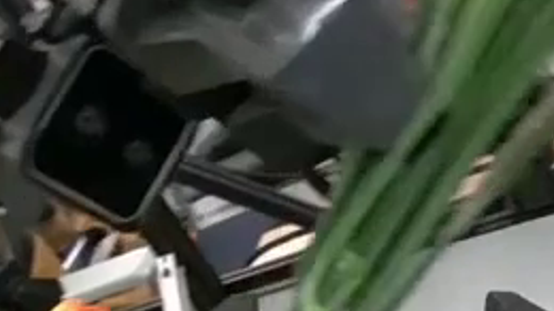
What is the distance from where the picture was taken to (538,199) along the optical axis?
61.9 cm

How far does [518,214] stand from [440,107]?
553 millimetres

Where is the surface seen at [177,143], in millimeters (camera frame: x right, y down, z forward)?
(-30, -3, 214)

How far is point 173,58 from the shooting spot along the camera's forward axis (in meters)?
0.162

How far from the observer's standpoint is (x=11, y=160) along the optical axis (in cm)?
18.6

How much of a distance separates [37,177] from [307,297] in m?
0.099

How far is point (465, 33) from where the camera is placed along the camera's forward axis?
121 mm

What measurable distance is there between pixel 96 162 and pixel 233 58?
6.8 centimetres

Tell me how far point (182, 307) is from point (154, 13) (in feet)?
1.924

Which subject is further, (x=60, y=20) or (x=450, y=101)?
(x=60, y=20)

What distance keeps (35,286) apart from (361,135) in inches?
30.67

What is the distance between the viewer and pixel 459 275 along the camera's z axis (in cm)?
61.1

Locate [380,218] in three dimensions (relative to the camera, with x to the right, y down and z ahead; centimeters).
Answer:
(1.8, 1.1, 12.2)

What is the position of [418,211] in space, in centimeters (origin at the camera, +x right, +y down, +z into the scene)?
(2.5, 1.0, 12.0)

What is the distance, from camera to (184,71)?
0.165 meters

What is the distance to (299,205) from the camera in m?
0.666

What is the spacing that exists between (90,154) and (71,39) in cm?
3.2

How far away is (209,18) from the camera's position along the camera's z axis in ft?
0.499

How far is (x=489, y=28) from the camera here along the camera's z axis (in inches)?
4.72
